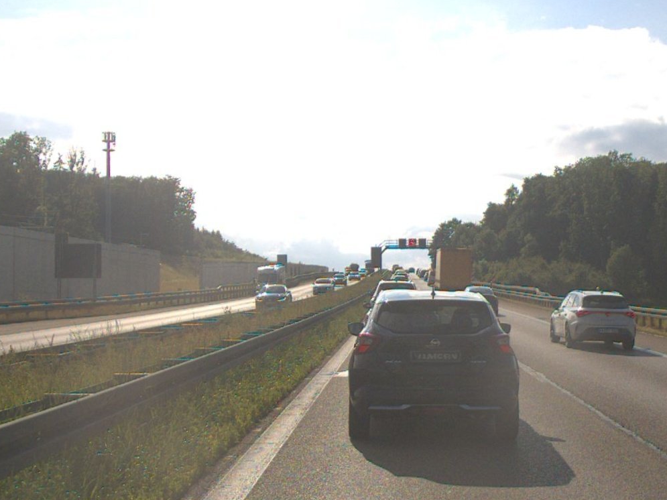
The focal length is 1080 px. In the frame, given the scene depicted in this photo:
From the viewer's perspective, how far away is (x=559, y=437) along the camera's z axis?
10.9 m

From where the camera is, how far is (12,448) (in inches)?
249

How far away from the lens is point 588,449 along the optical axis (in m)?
10.2

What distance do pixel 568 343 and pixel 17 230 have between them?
165ft

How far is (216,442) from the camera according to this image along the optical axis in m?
9.71

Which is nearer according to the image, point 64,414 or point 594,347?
point 64,414

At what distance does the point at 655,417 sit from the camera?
1264cm

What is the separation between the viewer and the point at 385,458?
9.65 meters

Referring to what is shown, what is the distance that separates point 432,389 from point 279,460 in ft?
5.54

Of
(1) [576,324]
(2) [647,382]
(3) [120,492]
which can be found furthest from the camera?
(1) [576,324]

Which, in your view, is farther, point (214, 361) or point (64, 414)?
point (214, 361)

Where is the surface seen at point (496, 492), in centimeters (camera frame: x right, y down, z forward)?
(121, 172, 793)

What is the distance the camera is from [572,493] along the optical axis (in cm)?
795

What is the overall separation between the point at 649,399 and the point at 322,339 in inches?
444

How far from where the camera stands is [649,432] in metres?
11.4

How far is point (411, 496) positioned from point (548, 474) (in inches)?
58.5

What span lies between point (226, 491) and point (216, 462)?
1.39 meters

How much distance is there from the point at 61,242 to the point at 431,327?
58.9 m

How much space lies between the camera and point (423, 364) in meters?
10.4

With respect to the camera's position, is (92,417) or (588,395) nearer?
(92,417)

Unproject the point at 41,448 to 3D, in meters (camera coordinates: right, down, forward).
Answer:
(-1.74, 1.13, 6.61)

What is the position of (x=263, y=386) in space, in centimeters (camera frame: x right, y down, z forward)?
(-91, 171, 1433)

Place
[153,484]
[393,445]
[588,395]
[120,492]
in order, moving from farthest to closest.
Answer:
[588,395] → [393,445] → [153,484] → [120,492]
